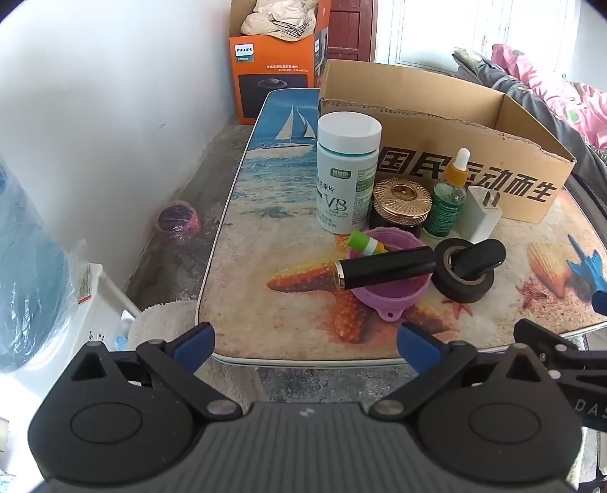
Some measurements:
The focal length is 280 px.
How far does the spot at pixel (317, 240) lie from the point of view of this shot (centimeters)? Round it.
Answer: 27 centimeters from the camera.
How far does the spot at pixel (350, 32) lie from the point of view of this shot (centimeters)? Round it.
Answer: 148 centimeters from the camera.
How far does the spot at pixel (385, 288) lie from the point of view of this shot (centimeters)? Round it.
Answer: 21 centimeters from the camera.
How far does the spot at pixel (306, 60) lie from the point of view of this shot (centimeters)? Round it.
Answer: 107 centimeters from the camera.
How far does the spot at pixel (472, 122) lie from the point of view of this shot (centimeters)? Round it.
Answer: 38 centimeters from the camera.
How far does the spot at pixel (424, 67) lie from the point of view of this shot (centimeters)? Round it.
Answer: 160 centimeters from the camera.
